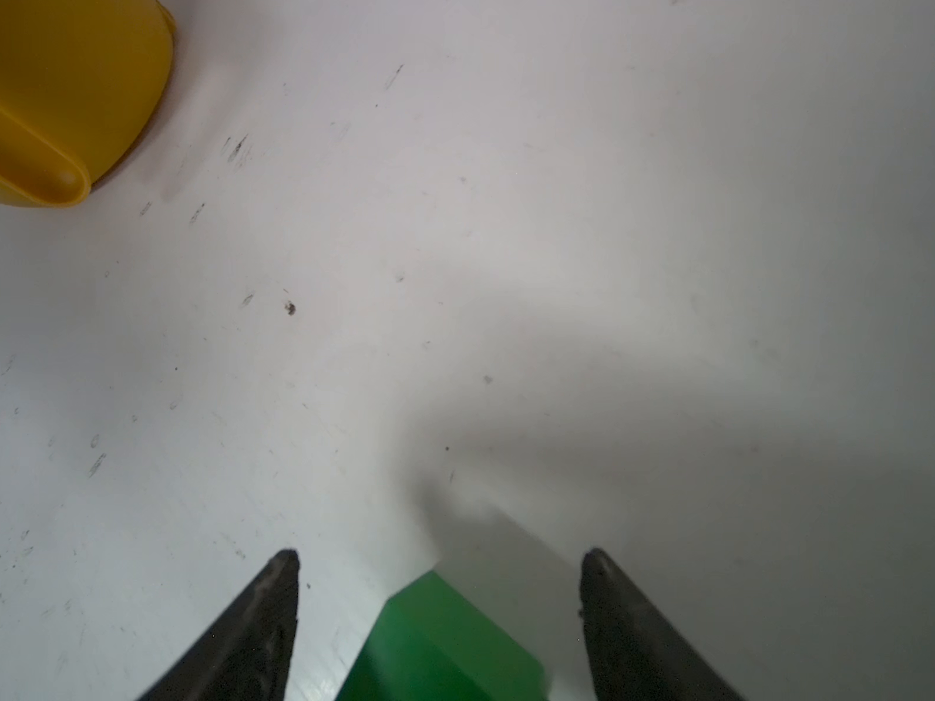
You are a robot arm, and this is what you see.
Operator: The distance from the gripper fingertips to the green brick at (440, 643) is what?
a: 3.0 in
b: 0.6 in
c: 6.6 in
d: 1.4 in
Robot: b
